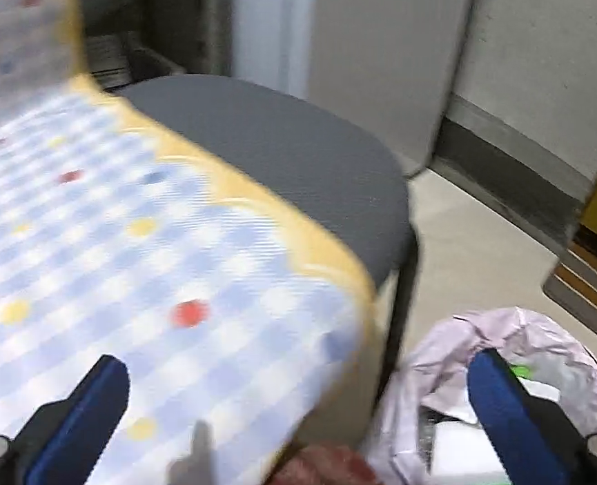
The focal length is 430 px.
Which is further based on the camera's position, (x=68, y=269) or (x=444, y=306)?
(x=444, y=306)

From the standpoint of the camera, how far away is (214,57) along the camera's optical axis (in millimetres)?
643

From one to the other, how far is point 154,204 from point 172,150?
65mm

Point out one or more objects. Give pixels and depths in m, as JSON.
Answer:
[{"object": "bin bag", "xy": [437, 350], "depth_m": 0.404}, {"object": "grey chair", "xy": [285, 142], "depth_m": 0.311}]

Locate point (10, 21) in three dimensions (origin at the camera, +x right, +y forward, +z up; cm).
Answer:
(-28.1, 30.3, 21.6)

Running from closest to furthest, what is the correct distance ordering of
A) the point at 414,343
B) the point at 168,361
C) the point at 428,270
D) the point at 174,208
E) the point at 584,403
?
the point at 168,361 < the point at 174,208 < the point at 584,403 < the point at 414,343 < the point at 428,270

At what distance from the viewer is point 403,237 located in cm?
26.3

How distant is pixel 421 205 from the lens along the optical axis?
100.8 cm

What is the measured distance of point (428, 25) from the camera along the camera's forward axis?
2.405ft

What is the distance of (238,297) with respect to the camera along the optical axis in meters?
0.209

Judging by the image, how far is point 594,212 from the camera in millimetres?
817

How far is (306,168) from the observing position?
287 millimetres

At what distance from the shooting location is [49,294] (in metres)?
0.199

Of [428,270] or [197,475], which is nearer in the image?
[197,475]

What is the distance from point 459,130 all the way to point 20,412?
3.720ft

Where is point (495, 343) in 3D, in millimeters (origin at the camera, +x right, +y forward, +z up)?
(224, 437, -114)

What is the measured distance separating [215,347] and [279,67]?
0.546m

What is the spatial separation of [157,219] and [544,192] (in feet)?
3.305
